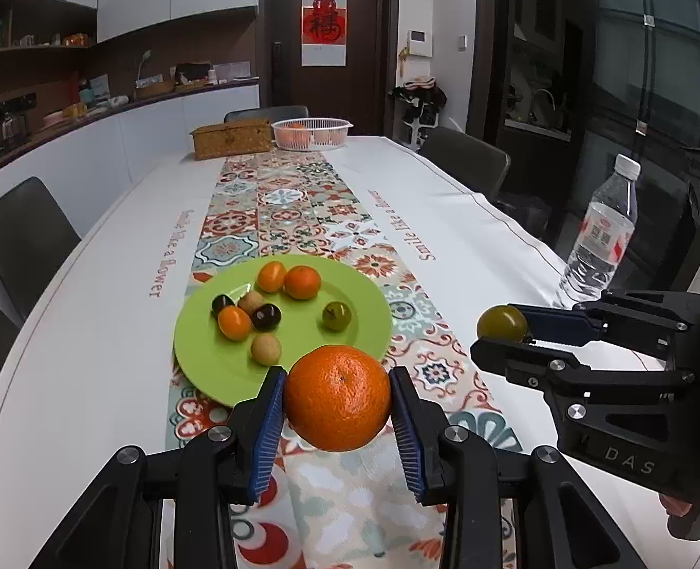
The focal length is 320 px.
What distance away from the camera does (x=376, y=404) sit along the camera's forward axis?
0.101m

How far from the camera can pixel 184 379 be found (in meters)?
0.259

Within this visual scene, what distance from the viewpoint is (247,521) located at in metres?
0.166

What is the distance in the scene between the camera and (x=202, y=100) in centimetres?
147.8

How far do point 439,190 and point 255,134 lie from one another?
59.6 cm

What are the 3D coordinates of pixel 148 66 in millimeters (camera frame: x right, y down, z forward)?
(-1298, -1456, 1383)

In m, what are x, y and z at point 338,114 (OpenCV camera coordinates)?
(-0.078, -1.308, 2.185)

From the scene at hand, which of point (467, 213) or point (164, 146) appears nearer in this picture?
point (467, 213)

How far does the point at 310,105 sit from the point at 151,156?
120.6 centimetres

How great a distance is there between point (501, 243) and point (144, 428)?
1.827ft

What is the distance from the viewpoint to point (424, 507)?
18.0 cm

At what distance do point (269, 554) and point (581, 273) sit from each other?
0.410 m

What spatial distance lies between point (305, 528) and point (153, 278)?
0.371 meters

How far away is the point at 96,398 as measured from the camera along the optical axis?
0.223 m

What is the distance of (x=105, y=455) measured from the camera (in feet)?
0.593

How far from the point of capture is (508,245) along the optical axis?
19.38 inches

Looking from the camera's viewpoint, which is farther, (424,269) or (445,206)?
(445,206)

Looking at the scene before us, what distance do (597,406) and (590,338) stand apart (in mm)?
60

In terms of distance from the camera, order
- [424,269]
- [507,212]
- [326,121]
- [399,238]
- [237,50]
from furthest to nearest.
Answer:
1. [507,212]
2. [237,50]
3. [326,121]
4. [399,238]
5. [424,269]

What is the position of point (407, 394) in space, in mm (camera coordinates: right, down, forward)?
(19, 36, 99)

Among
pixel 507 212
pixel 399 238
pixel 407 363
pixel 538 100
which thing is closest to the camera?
pixel 407 363

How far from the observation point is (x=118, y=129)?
1319mm

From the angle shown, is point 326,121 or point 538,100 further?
point 538,100
